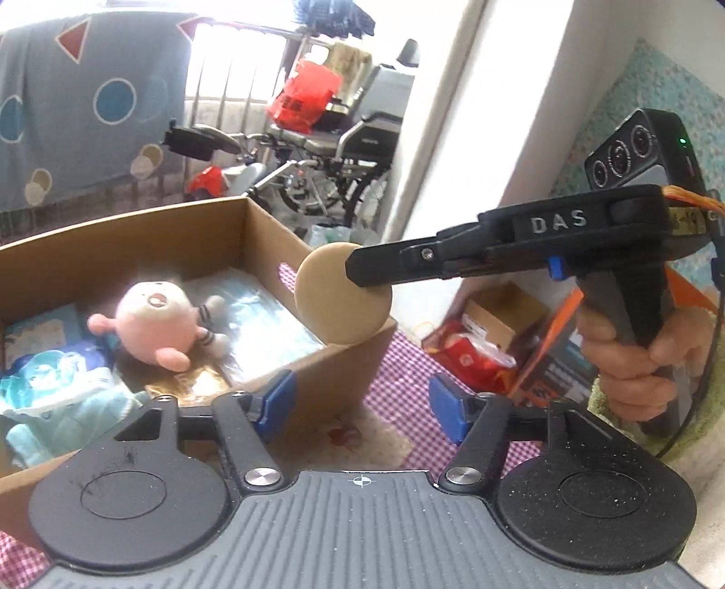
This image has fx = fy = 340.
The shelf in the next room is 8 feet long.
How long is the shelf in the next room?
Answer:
The shelf in the next room is 8 feet long.
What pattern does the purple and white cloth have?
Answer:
A small check pattern
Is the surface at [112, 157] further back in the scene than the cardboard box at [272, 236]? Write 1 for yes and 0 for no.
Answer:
1
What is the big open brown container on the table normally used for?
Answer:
Storing or shipping things
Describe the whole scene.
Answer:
An open cardboard box holding a pink plush toy and some plastic-wrapped items sits on a checked cloth. A hand on the right holds a black device with a round tan piece at its tip, and a dark gripper is in the foreground. Behind them are a wheelchair, a railing and a grey cloth hung up with printed shapes.
